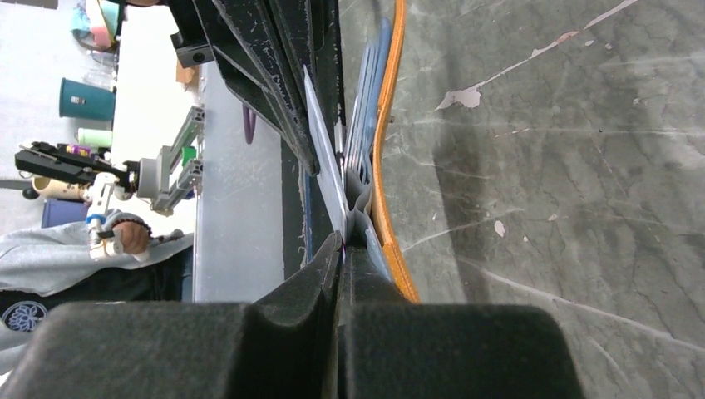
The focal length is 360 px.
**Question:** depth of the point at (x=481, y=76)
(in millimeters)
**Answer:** 210

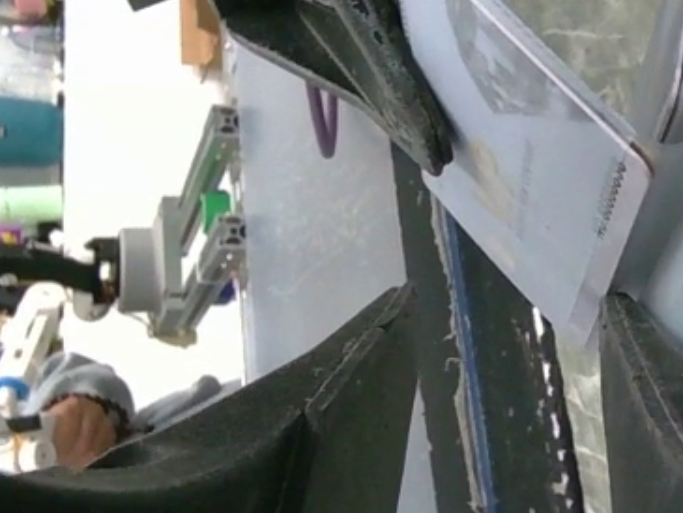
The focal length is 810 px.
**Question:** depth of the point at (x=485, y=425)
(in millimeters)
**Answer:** 359

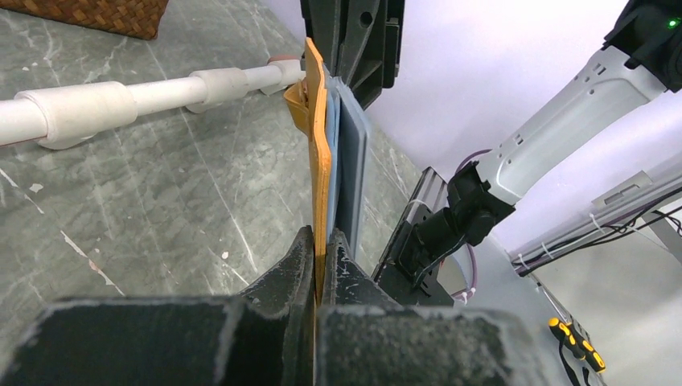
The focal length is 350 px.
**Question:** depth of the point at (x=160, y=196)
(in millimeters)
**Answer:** 300

